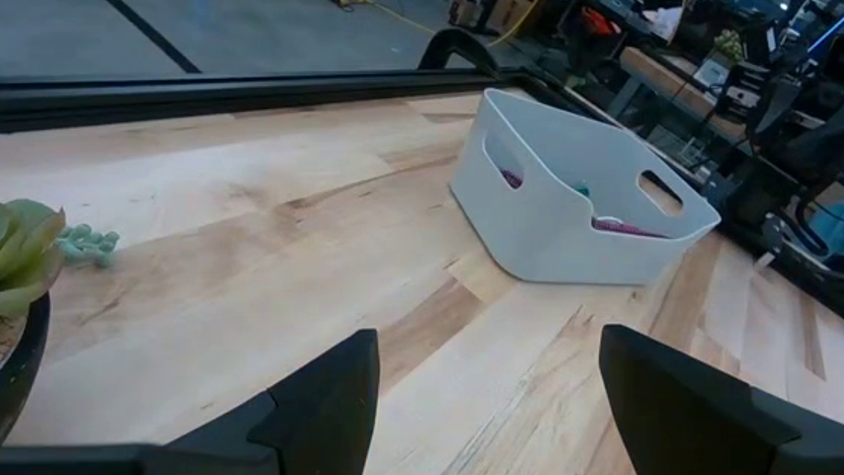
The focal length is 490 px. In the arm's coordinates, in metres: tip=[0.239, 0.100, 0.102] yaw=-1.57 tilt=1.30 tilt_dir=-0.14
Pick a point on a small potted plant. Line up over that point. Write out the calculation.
Small potted plant: at (8, 253)
Spot straight below the gripper: below the picture
Error right in the picture ≈ -0.119 m
Error up in the picture ≈ 0.032 m
Picture right, in the arm's axes = (cos(yaw), sin(yaw)) = (cos(-1.57), sin(-1.57)) = (0.001, -1.000)
Picture up, in the arm's axes = (-sin(yaw), cos(yaw)) = (1.000, 0.001)
Move = error right × picture right + error up × picture up = -0.119 × (0.001, -1.000) + 0.032 × (1.000, 0.001) = (0.032, 0.119) m
Target = tip + move = (0.239, 0.100) + (0.032, 0.119) = (0.271, 0.219) m
Distance to move = √(0.032² + 0.119²) = 0.123 m
Lined up to begin with (within 0.02 m)? 0.123 ≥ 0.02, so no
